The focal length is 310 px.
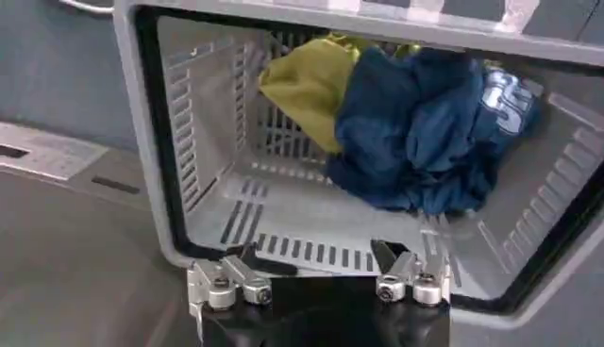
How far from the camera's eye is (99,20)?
67.1cm

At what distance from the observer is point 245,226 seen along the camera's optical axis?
0.522 metres

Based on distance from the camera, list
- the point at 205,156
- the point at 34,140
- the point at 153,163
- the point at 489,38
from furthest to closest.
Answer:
the point at 34,140, the point at 205,156, the point at 153,163, the point at 489,38

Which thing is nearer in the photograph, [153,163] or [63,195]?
[153,163]

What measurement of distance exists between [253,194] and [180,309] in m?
0.228

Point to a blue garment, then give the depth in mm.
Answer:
[425, 132], 455 mm

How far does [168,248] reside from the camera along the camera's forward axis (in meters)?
0.441

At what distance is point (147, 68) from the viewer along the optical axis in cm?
31.6

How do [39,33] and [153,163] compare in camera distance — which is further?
[39,33]

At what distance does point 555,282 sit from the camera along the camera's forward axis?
371mm

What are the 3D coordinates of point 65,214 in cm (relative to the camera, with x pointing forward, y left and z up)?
(58.2, 44.7, -7.0)

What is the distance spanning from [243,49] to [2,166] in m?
0.580

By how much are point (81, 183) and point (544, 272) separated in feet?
2.683

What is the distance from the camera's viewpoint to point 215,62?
1.629ft

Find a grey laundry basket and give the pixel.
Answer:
(141, 141)

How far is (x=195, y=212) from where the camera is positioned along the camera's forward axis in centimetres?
50.3

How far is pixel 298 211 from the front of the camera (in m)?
0.565

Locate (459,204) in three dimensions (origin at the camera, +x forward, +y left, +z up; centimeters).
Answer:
(54.4, -27.4, -4.7)

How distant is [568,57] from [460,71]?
191 mm
